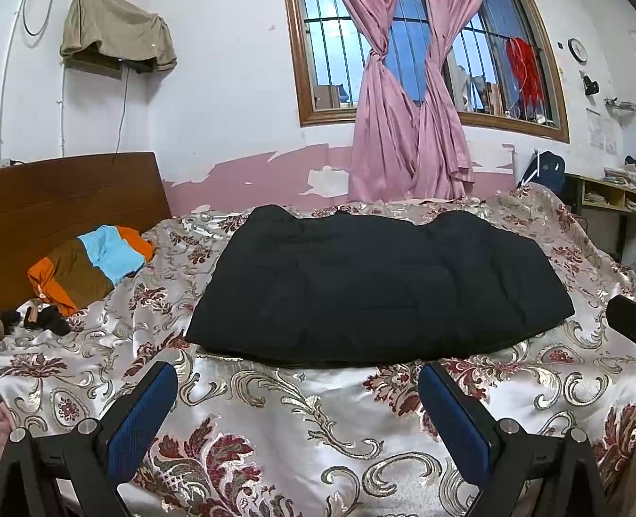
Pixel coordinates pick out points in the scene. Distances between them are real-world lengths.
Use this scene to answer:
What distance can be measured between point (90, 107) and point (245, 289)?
55.75 inches

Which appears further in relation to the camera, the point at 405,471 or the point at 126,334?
the point at 126,334

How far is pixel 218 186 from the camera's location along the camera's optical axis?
1572mm

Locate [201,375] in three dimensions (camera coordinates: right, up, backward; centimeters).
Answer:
(-12.9, -13.0, -28.7)

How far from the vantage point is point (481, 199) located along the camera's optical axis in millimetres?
1478

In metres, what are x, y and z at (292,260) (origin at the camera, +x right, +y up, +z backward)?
(-0.032, -0.002, -0.373)

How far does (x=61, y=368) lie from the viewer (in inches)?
13.50

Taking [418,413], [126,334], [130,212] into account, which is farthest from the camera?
[130,212]

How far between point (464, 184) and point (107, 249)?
1.728 meters

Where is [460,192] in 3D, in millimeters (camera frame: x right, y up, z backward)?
(771, 365, -1420)

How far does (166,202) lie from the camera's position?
5.047 feet

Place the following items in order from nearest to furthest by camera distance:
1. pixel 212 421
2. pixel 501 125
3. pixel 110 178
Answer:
pixel 212 421 < pixel 110 178 < pixel 501 125

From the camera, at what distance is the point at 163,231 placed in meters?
1.258

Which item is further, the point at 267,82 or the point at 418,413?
the point at 267,82

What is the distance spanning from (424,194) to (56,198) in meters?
1.678

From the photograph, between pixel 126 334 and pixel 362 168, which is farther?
pixel 362 168

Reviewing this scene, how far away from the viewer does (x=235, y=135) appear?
1.480 m

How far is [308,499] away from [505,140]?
6.138 feet

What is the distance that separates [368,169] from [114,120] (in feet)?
4.539

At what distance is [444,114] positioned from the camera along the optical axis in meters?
1.320

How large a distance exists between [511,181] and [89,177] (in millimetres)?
2191

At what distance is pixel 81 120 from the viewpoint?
90.4 cm

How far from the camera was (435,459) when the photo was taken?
0.689ft
